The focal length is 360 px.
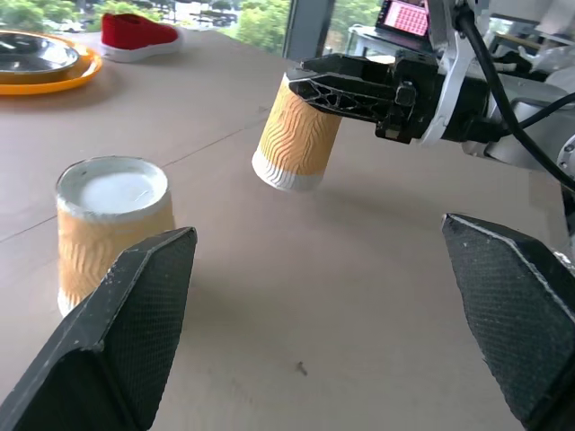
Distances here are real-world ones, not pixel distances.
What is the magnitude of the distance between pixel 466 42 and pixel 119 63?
530mm

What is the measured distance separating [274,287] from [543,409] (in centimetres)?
20.6

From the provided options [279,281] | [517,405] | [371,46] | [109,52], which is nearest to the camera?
[517,405]

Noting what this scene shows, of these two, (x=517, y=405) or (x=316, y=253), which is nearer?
(x=517, y=405)

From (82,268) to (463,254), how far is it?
0.579 feet

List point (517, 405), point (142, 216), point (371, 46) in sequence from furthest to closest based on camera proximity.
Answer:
point (371, 46) > point (142, 216) > point (517, 405)

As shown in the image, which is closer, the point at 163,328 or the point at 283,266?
the point at 163,328

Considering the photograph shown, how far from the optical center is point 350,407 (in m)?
0.201

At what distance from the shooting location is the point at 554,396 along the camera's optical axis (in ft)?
0.199

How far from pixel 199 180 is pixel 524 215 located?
0.372 metres

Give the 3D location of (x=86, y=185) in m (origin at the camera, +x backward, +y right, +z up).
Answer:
(-0.185, -0.107, 0.014)

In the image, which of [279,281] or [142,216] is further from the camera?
[279,281]

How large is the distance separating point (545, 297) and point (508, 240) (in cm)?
1.5

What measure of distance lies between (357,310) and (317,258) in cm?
5.5

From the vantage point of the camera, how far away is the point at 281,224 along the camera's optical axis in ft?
1.041

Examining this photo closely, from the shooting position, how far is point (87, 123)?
39.5 centimetres

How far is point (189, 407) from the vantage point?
183 millimetres

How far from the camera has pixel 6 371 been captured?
0.177m

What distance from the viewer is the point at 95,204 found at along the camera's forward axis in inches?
6.97

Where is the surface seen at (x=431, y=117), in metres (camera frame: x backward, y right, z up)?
(-0.236, 0.094, 0.063)

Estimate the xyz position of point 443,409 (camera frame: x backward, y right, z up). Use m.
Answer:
(-0.208, 0.091, -0.118)

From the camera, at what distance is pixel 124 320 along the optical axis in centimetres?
6.2

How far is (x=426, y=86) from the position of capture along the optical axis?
230 mm
